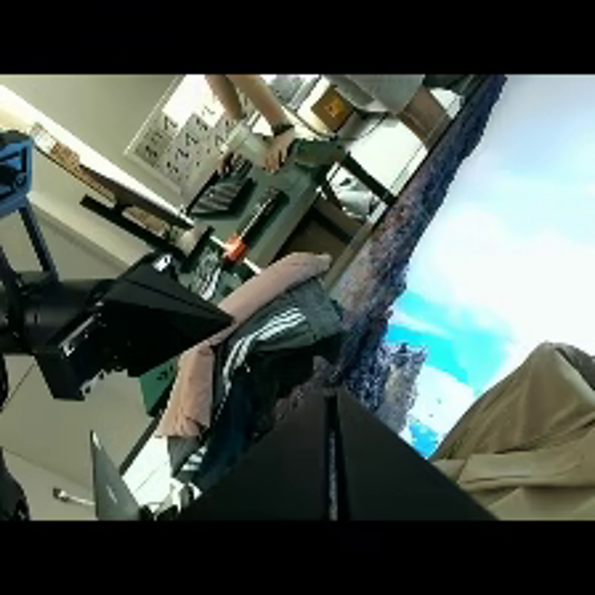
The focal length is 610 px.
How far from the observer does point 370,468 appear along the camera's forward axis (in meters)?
0.115

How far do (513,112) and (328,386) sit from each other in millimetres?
560

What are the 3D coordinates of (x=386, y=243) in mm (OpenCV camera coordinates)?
(230, -159, 1117)

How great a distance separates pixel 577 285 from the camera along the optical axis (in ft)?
2.362

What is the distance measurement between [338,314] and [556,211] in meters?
0.359

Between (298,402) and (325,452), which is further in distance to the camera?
(298,402)

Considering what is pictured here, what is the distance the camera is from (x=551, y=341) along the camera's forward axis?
69.9 centimetres

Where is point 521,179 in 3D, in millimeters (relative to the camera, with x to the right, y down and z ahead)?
(392, -226, 916)

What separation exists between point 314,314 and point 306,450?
89.3 cm

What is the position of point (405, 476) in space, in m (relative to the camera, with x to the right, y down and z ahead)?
(0.026, 0.027, 0.112)

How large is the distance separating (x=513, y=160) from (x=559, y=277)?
0.293 m

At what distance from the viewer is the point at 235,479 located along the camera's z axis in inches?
4.39

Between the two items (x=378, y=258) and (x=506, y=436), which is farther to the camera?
(x=378, y=258)

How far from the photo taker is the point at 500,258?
33.59 inches

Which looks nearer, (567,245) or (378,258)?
(567,245)

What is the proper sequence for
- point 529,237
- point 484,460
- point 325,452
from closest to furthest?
point 325,452
point 484,460
point 529,237

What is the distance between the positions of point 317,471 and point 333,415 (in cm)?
2.8

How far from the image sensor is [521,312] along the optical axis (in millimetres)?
763

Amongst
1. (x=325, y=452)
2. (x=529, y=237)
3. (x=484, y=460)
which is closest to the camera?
(x=325, y=452)

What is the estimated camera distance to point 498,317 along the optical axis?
0.790 metres

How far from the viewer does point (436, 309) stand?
0.895 m

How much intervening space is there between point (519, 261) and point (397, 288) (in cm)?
22.7

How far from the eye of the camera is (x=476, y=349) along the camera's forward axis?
2.575 ft
